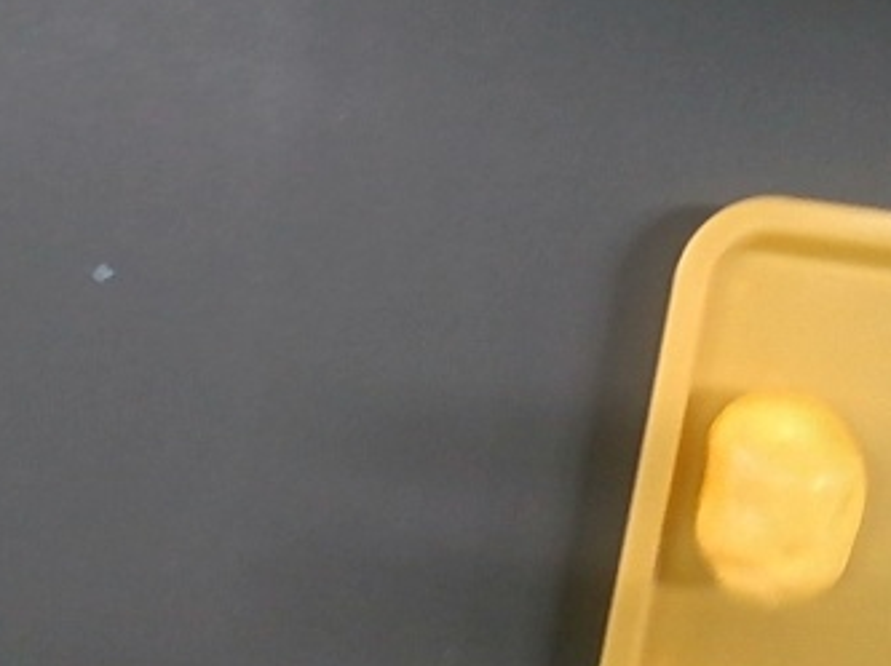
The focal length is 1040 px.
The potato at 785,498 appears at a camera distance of 42.0 cm.
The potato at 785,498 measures 6.4 cm across.
